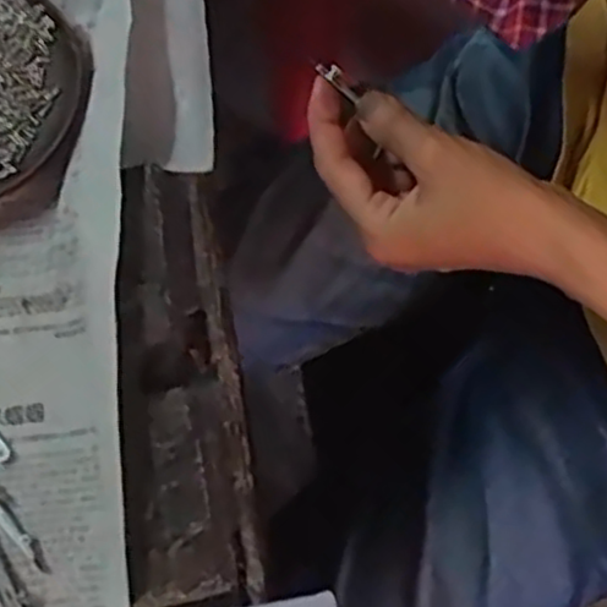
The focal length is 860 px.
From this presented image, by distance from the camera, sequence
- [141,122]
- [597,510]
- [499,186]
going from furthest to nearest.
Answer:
[597,510]
[141,122]
[499,186]

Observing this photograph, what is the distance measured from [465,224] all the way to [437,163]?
28 mm

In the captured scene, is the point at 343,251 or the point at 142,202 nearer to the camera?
the point at 142,202

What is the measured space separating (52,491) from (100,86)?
0.174m

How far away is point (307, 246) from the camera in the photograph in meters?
0.456

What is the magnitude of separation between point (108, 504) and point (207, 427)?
4.8 cm

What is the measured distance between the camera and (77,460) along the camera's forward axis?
356 millimetres

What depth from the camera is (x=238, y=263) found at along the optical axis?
454mm

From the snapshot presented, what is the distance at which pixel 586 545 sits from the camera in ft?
1.420

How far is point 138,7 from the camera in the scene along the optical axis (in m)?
0.394

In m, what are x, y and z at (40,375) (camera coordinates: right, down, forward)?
(-0.109, 0.029, 0.366)

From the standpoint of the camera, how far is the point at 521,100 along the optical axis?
1.444ft

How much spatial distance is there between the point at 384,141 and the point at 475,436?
173 millimetres

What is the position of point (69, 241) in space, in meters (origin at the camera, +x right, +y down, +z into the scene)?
(-0.099, -0.027, 0.368)

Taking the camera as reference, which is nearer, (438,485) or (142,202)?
(142,202)

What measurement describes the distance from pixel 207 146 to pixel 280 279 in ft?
0.306

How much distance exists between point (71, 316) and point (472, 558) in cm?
23.9

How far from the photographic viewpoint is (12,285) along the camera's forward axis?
37.4cm

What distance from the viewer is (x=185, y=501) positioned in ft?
1.106

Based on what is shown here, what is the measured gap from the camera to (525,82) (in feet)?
1.446

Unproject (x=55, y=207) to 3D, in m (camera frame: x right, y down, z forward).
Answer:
(-0.107, -0.042, 0.375)

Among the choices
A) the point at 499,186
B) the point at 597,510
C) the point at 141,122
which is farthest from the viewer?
the point at 597,510

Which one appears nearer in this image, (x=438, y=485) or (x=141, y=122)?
(x=141, y=122)
